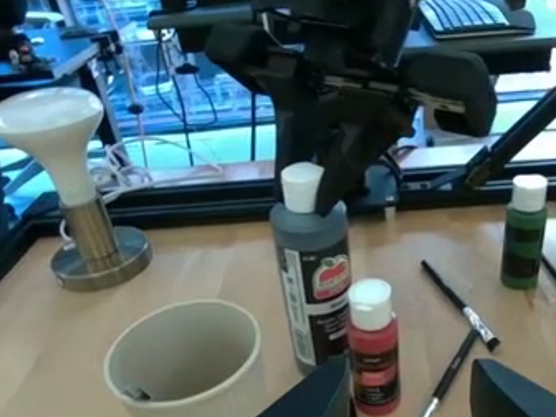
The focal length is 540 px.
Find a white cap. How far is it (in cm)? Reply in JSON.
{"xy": [371, 301], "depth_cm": 32.5}
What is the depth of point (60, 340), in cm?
47.2
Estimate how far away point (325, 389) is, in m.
0.088
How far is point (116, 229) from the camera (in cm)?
58.7
